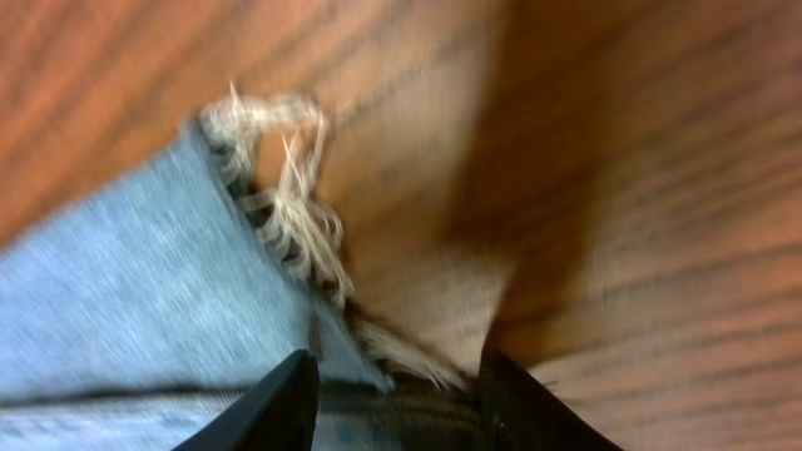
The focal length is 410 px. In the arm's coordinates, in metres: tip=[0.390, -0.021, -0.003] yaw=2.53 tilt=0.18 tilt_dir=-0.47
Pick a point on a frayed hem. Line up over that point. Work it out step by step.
Frayed hem: pixel (295, 218)
Going straight down, the gripper lands at: (400, 356)
Offset right in the picture ≈ -0.024 m
Offset up in the picture ≈ 0.036 m
Picture right, in the arm's axes = (cos(yaw), sin(yaw)) = (cos(2.53), sin(2.53)) = (-0.819, 0.574)
Picture up, in the arm's axes = (-sin(yaw), cos(yaw)) = (-0.574, -0.819)
Move = offset right · picture right + offset up · picture up = -0.024 · (-0.819, 0.574) + 0.036 · (-0.574, -0.819) = (-0.001, -0.043) m
Target = tip + move = (0.390, -0.021) + (-0.001, -0.043) = (0.389, -0.064) m
Length of the move = √((-0.001)² + (-0.043)²) = 0.043 m
Lined up to begin with (within 0.02 m)? 0.043 ≥ 0.02, so no
